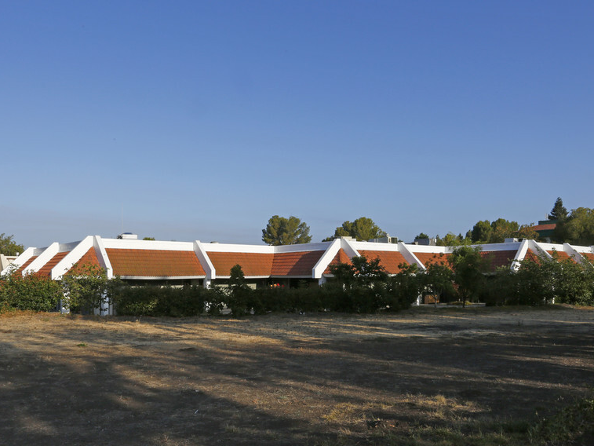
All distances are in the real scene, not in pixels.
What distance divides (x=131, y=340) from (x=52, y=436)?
9.39 metres

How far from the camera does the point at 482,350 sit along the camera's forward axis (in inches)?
539

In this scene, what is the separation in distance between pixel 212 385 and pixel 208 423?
2.40 meters

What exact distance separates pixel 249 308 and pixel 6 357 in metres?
13.0

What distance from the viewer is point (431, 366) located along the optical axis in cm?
1132

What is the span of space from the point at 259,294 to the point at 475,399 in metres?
16.4

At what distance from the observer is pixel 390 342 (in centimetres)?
1527

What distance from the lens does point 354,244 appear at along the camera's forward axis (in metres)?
37.7

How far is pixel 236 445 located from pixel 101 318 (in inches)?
680

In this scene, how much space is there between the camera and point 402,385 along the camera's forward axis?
9417 millimetres

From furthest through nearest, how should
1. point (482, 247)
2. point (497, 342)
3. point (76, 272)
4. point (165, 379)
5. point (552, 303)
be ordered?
point (482, 247)
point (552, 303)
point (76, 272)
point (497, 342)
point (165, 379)

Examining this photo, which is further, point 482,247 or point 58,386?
point 482,247

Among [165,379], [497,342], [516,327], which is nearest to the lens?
[165,379]

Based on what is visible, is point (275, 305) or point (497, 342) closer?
point (497, 342)

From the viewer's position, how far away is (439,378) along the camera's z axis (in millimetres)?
9927

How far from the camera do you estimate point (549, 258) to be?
3262cm

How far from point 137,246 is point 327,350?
68.4ft

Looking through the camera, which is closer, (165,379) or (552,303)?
(165,379)

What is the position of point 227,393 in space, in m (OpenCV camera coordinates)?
(-1.13, 2.79, 8.82)

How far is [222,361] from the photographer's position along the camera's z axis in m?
12.0

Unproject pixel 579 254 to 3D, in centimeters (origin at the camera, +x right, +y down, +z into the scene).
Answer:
(2038, 224, 3938)

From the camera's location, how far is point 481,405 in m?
7.89

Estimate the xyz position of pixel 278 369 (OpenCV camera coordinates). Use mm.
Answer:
(-368, 2974, 10995)
